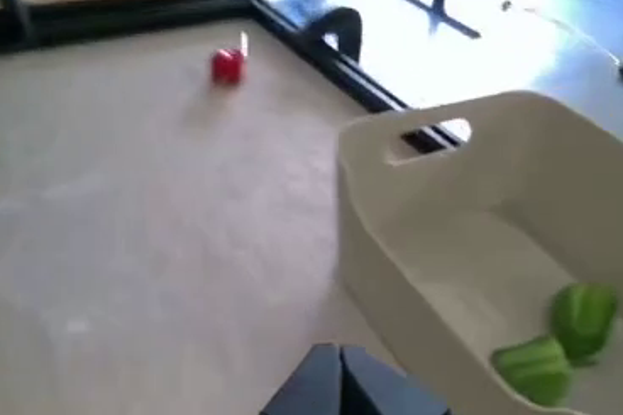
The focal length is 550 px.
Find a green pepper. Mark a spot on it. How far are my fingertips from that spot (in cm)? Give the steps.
Where the fingertips would meet: pixel (348, 367), depth ≈ 10.9 cm
Green pepper: pixel (583, 305), depth ≈ 26.2 cm
Forward = object depth - fingertip depth = 26.2 - 10.9 = 15.3 cm
Right of the fingertips ≈ 12.7 cm
Down from the fingertips ≈ -0.3 cm
Total distance = sqrt(forward^2 + right^2 + down^2) = sqrt(15.3^2 + 12.7^2 + (-0.3)^2) = 19.9 cm
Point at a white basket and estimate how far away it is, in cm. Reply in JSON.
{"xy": [515, 214], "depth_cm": 33.8}
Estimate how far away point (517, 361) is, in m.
0.241
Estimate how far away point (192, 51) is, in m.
0.521
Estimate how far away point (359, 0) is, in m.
3.197
